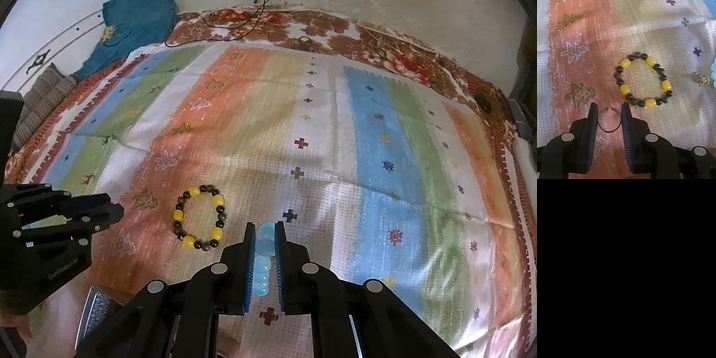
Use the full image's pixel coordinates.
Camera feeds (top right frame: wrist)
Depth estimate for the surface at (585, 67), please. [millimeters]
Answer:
The surface at (585, 67) sits about 216 millimeters away.
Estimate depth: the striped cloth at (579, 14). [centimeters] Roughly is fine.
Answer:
Approximately 24 centimeters.
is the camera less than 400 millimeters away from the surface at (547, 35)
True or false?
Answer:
True
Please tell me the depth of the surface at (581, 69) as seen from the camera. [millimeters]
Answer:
Estimated at 214 millimeters.
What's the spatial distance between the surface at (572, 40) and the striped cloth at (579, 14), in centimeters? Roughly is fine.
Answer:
Around 6 centimeters.
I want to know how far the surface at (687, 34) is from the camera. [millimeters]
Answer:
Depth: 243 millimeters.
